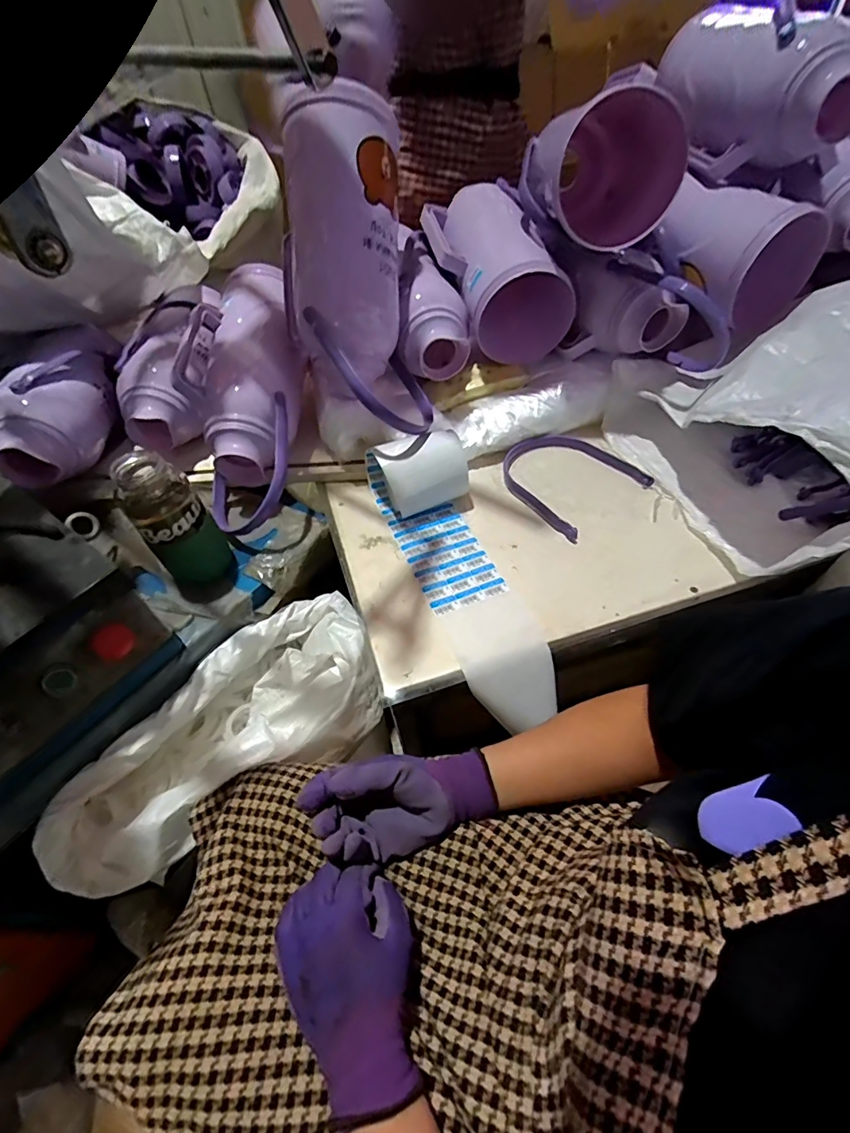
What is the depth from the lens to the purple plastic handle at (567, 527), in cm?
76.8
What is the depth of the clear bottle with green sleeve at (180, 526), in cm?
61.3
